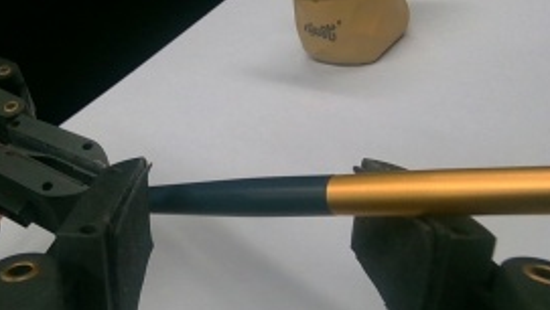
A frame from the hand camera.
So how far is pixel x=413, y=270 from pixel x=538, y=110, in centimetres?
21.4

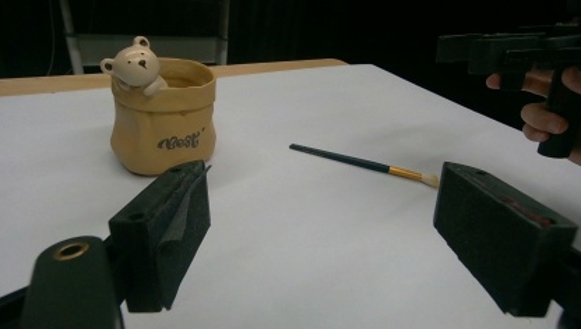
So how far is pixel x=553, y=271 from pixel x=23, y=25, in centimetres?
175.8

